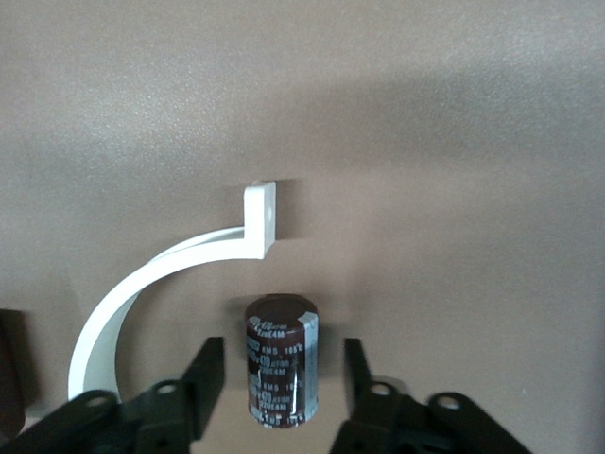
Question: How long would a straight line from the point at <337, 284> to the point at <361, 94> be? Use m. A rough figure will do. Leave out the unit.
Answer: 0.08

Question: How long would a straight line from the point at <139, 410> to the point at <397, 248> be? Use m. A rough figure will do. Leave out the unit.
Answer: 0.11

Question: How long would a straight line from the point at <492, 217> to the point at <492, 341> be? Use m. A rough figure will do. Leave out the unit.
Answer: 0.06

